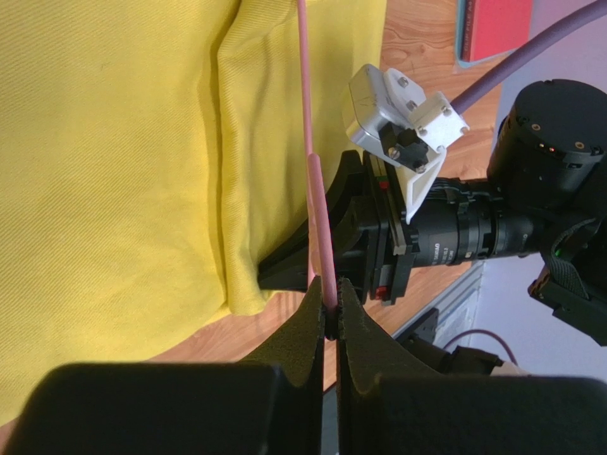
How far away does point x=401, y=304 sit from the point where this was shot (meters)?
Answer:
0.565 m
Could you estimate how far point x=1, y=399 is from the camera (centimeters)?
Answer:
19.1 cm
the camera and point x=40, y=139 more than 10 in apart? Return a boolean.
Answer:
false
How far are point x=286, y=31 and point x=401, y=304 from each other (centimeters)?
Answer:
41.7 cm
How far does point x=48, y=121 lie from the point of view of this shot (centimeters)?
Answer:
17.4 cm
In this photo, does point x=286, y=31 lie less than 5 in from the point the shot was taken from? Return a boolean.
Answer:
false
